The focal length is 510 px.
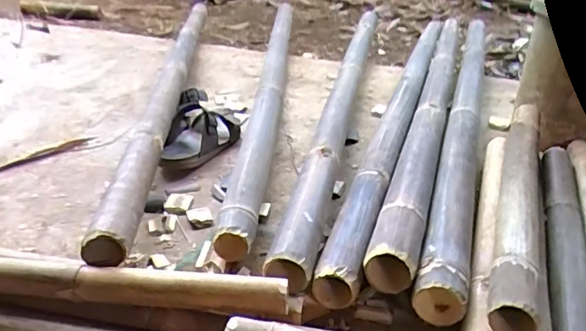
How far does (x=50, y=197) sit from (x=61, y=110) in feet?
1.097

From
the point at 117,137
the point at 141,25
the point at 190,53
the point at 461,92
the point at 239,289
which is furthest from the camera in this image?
the point at 141,25

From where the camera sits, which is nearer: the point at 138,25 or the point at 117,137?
the point at 117,137

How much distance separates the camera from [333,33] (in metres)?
2.323

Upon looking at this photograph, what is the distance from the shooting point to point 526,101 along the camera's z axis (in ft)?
3.584

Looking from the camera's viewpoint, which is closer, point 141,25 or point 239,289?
point 239,289

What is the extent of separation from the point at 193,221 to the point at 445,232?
0.403 m

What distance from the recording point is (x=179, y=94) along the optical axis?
1131 millimetres

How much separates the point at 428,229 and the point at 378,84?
28.57 inches

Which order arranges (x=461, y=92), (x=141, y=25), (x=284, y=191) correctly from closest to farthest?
(x=284, y=191) < (x=461, y=92) < (x=141, y=25)

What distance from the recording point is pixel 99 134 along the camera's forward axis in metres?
1.084

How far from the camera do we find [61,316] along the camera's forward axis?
626 mm

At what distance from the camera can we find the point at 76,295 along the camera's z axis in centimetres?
61.2

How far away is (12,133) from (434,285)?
91.6 centimetres

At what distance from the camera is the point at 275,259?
0.666 m

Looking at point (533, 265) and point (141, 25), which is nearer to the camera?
point (533, 265)

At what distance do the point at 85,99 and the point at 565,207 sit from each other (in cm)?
105.2

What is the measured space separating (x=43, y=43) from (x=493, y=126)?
4.243ft

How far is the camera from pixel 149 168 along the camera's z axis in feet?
2.671

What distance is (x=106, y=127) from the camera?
1.110 metres

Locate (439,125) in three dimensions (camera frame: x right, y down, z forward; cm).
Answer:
(30.3, -8.3, 106.0)

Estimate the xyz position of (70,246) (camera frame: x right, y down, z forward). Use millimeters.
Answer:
(-343, 125, 790)

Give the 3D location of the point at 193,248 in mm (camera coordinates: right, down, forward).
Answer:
(-156, 129, 800)
